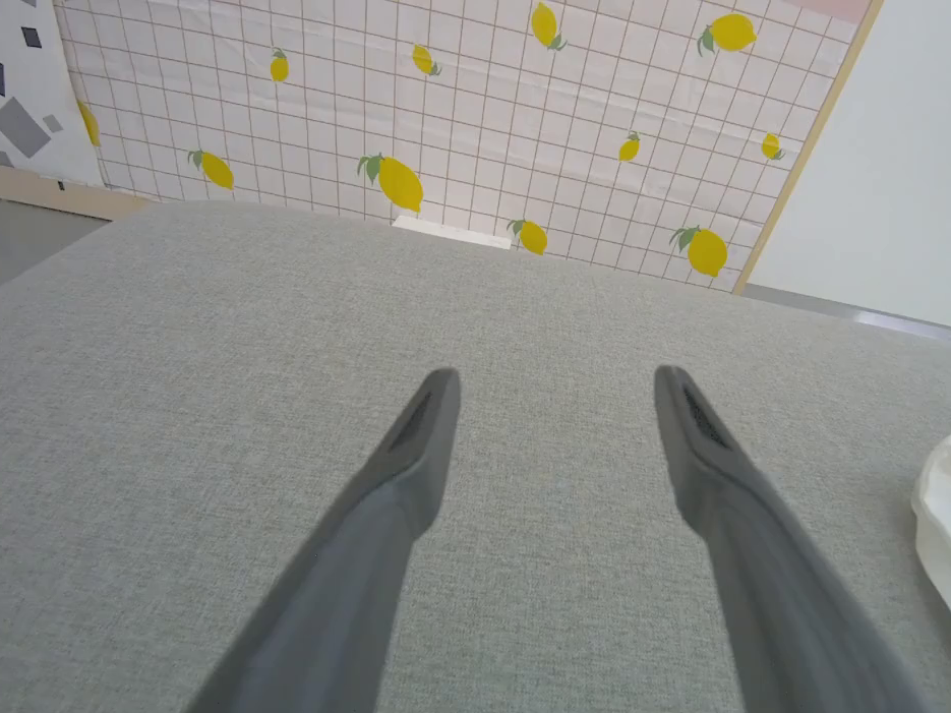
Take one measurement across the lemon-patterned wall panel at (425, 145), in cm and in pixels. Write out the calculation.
Physical size ≈ 126.7 cm
Edges: (102, 145), (804, 145)
Apparent size = 804 - 102 = 702 px
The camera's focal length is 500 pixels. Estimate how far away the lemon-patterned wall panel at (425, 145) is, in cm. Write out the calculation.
Depth = focal length * physical size / apparent size = 500 * 126.7 / 702 = 90.2 cm
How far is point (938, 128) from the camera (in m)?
0.962
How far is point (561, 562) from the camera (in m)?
0.215
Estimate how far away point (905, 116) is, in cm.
95.2
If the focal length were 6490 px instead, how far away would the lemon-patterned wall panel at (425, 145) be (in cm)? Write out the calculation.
Depth = focal length * physical size / apparent size = 6490 * 126.7 / 702 = 1171.3 cm
